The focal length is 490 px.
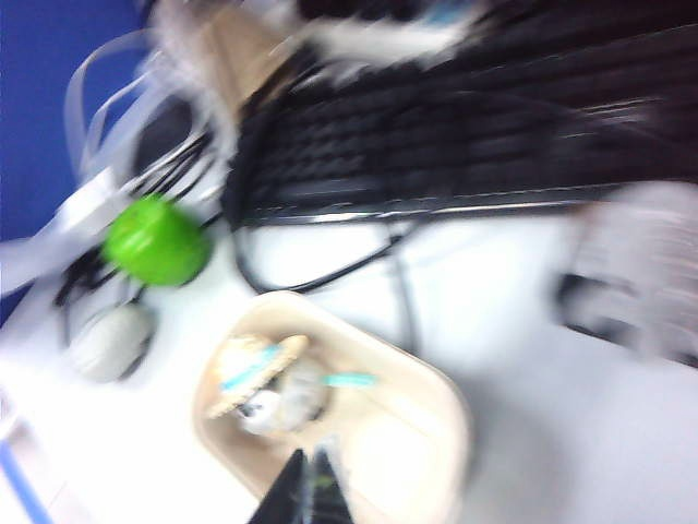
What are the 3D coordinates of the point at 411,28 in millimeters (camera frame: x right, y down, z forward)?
(49, -202, 435)

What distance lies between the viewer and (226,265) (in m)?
0.448

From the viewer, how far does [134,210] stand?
1.400 feet

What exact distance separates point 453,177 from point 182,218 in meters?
0.235

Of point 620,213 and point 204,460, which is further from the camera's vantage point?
point 204,460

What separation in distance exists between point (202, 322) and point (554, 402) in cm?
28.7

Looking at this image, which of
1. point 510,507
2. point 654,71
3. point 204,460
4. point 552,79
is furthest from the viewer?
point 204,460

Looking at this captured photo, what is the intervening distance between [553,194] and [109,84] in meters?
0.521

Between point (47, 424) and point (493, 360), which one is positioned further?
point (47, 424)

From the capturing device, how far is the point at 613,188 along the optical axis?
284 millimetres

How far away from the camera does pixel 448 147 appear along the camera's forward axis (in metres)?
0.340

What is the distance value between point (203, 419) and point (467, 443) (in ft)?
0.553

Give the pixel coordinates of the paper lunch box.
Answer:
[436, 405]

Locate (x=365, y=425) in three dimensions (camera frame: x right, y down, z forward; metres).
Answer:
(0.007, 0.104, 0.314)

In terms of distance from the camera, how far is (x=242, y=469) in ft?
0.978

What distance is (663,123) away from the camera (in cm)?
27.5

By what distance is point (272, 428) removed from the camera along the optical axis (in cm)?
30.8

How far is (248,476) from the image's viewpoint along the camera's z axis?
11.48 inches
